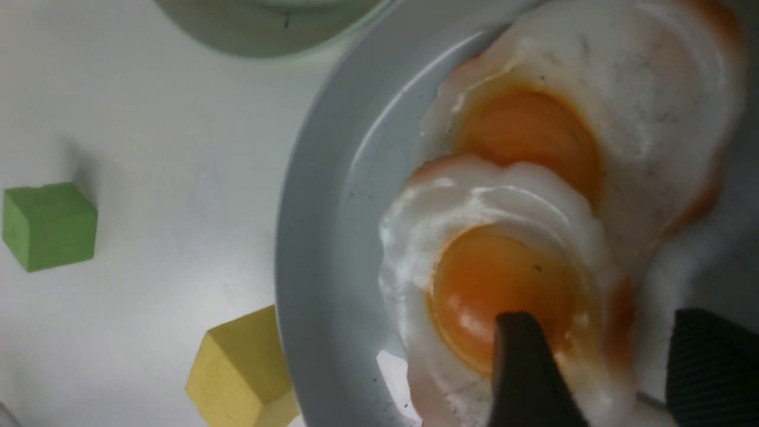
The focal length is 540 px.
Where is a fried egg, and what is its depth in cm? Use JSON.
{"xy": [496, 247], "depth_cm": 13.1}
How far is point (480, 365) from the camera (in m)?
0.14
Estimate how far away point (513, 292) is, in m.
0.13
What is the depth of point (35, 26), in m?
0.37
